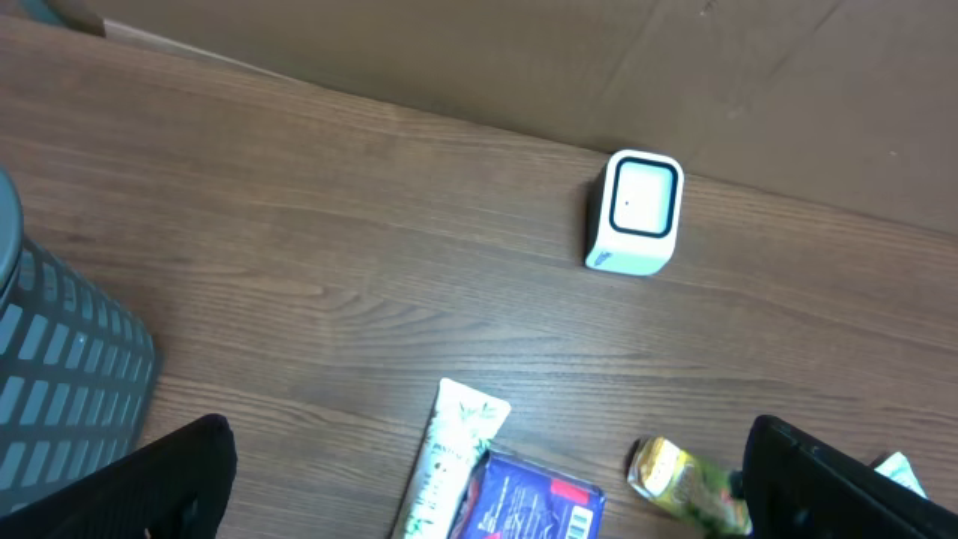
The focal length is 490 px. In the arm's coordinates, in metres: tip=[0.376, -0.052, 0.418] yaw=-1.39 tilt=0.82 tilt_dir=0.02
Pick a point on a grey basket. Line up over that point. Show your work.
Grey basket: at (78, 354)
Where the gripper would land: (407, 443)
Offset right in the image ≈ -0.235 m
Offset up in the image ≈ 0.055 m
Image right, in the arm's axes = (cos(yaw), sin(yaw)) = (cos(-1.39), sin(-1.39)) = (0.180, -0.984)
Image up, in the arm's axes = (-sin(yaw), cos(yaw)) = (0.984, 0.180)
Move = offset right × image right + offset up × image up = -0.235 × (0.180, -0.984) + 0.055 × (0.984, 0.180) = (0.012, 0.241) m
Goal = tip + move = (0.376, -0.052) + (0.012, 0.241) = (0.388, 0.189) m
Length of the move = √(0.012² + 0.241²) = 0.241 m
Lined up before moving (within 0.02 m)? 0.241 ≥ 0.02, so no
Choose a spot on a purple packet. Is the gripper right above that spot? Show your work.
Purple packet: at (527, 502)
Where the gripper would land: (407, 443)
Offset right in the image ≈ 0.109 m
Offset up in the image ≈ -0.049 m
Image right, in the arm's axes = (cos(yaw), sin(yaw)) = (cos(-1.39), sin(-1.39)) = (0.180, -0.984)
Image up, in the arm's axes = (-sin(yaw), cos(yaw)) = (0.984, 0.180)
Move = offset right × image right + offset up × image up = 0.109 × (0.180, -0.984) + (-0.049) × (0.984, 0.180) = (-0.029, -0.116) m
Goal = tip + move = (0.376, -0.052) + (-0.029, -0.116) = (0.347, -0.168) m
Length of the move = √((-0.029)² + (-0.116)²) = 0.120 m
Lined up (within 0.02 m)? 0.120 ≥ 0.02, so no
